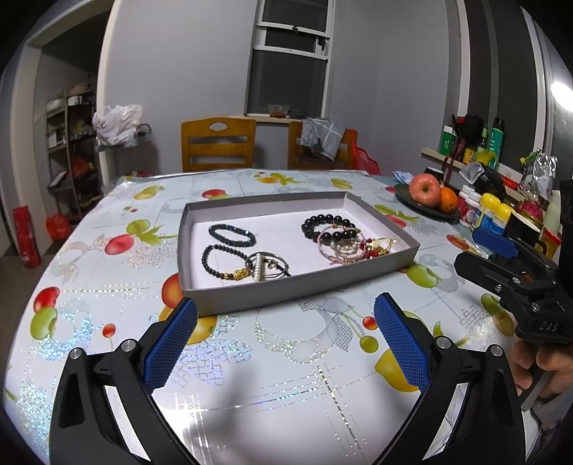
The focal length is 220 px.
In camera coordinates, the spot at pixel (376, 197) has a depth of 20.6 inches.
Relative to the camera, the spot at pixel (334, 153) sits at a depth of 47.2 inches.
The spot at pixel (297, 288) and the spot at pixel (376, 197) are 16.3 inches apart.
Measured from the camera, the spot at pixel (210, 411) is 4.4 inches away.
